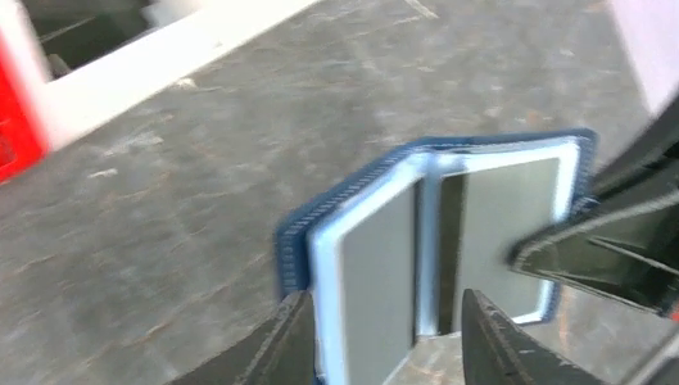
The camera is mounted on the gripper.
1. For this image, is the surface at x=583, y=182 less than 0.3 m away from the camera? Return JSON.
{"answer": true}
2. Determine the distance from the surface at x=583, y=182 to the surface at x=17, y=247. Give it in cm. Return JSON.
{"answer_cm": 25.4}
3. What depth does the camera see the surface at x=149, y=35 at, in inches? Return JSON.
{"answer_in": 11.2}
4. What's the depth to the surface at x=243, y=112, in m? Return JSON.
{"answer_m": 0.351}
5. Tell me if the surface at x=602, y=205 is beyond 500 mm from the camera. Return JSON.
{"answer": false}
